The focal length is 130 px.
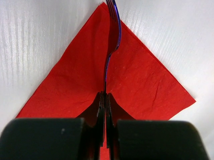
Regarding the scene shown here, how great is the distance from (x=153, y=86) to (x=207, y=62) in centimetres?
7.6

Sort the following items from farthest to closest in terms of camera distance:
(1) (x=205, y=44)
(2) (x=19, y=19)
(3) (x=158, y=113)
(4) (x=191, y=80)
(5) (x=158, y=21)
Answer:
(3) (x=158, y=113) > (4) (x=191, y=80) > (1) (x=205, y=44) > (5) (x=158, y=21) > (2) (x=19, y=19)

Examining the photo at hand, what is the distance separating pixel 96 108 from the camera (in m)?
0.098

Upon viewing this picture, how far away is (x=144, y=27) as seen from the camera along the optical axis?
5.11 inches

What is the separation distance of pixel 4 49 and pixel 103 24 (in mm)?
92

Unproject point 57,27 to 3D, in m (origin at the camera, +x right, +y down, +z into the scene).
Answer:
(-0.044, -0.047, 0.115)

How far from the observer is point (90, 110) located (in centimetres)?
9.4

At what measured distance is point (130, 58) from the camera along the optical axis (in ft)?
0.473

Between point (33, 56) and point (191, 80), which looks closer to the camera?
point (33, 56)

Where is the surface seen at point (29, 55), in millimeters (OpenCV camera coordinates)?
(-73, -24, 123)

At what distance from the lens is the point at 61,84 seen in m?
0.146

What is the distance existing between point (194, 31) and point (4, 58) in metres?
0.194

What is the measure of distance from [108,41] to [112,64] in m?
0.026

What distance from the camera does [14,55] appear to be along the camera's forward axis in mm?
120

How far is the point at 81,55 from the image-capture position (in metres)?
0.132

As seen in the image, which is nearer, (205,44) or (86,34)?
(86,34)

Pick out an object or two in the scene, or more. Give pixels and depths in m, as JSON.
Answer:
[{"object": "slender blue-purple fork", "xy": [113, 36], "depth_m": 0.125}]

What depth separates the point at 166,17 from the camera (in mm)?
128
